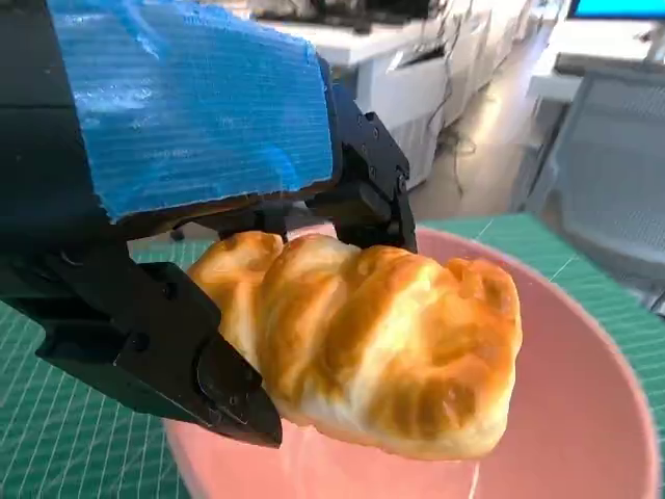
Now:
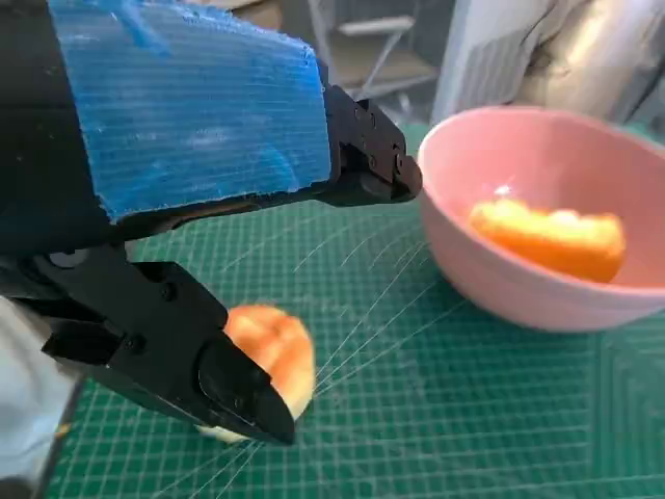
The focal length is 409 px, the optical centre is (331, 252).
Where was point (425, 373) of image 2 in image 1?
out of view
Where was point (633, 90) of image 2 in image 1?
[527, 168]
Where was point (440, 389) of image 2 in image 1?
out of view
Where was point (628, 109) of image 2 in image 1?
[526, 185]
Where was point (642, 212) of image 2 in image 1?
[525, 352]
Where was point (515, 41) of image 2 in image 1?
[421, 125]
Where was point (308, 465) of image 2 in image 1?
out of view
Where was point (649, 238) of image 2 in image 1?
[538, 393]
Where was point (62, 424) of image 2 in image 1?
out of view
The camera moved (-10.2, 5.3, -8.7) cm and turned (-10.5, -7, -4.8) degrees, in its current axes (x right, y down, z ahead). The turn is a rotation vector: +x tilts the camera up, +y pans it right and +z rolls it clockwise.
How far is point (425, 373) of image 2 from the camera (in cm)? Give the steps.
Match in image 1: out of view, so can't triangulate
Depth by eye ~ 27.0 cm
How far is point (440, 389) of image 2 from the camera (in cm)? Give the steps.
Match in image 1: out of view, so can't triangulate
Depth by eye ~ 26.3 cm
